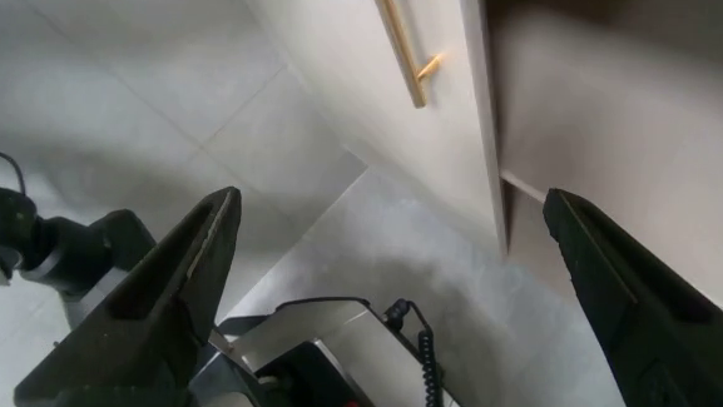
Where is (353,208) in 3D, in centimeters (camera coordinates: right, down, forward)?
(-1.9, 1.3, 106.1)

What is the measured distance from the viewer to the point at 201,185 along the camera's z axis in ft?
2.584

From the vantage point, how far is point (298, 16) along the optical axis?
1.764 feet

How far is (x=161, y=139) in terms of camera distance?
683 millimetres

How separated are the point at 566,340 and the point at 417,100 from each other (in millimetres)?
622

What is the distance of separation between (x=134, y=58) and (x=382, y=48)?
1.276ft

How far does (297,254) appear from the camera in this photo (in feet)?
3.576

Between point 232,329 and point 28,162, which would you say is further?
point 232,329

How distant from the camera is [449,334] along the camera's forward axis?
0.862 meters

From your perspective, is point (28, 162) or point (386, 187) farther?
point (386, 187)

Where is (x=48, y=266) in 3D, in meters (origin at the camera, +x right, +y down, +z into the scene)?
(-0.374, 0.075, 0.486)

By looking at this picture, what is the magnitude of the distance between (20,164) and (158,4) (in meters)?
0.298

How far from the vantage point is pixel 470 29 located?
295 mm

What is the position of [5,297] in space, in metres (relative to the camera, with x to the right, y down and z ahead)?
(-0.561, 0.149, 0.641)

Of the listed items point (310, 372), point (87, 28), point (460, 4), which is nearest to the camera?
point (460, 4)

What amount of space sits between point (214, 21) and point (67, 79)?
8.56 inches

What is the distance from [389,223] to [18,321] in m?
0.733

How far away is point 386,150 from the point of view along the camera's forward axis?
73.7cm

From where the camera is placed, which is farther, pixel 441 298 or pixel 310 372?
pixel 441 298

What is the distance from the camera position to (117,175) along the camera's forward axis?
672 mm

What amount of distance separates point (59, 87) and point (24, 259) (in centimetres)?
23.8

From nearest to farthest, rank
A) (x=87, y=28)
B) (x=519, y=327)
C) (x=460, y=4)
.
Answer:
(x=460, y=4), (x=87, y=28), (x=519, y=327)

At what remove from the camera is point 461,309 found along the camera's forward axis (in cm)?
86.5
